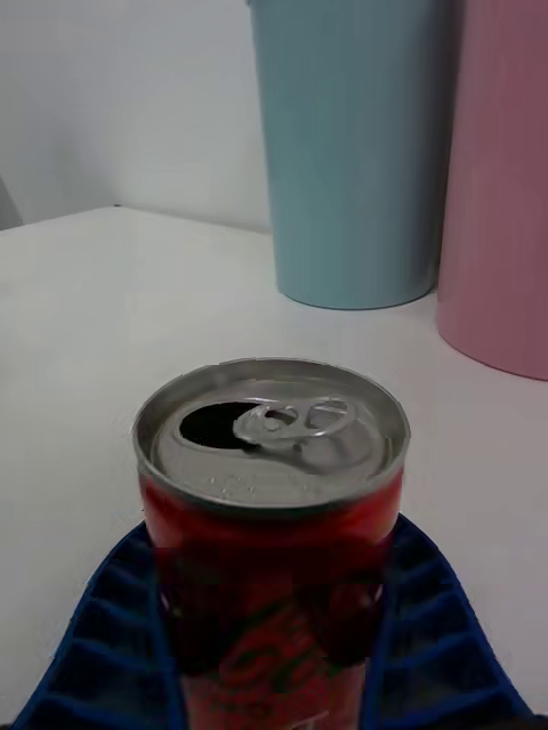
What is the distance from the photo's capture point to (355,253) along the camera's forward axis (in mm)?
353

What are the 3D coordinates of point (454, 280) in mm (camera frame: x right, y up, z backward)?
(122, 58, -295)

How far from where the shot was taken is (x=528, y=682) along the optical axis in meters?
0.135

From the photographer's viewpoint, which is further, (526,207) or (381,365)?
(381,365)

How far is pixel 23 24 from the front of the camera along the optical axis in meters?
0.810

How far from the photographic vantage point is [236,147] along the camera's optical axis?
1.905 feet

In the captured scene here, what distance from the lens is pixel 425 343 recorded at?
1.049 feet

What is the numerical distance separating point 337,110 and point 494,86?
10.6cm

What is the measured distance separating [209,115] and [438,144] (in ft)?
1.244

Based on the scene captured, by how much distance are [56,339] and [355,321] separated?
248 mm

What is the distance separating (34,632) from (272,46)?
0.357 metres

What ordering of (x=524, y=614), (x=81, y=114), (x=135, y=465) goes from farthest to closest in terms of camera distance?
(x=81, y=114), (x=135, y=465), (x=524, y=614)

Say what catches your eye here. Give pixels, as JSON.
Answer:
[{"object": "can", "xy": [272, 512]}]

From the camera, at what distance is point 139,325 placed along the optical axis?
1.261 feet

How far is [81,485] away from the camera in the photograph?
22.3cm

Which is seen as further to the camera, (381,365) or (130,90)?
(130,90)

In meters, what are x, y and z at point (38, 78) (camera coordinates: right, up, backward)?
(-0.445, 0.561, -0.855)

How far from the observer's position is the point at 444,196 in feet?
1.137
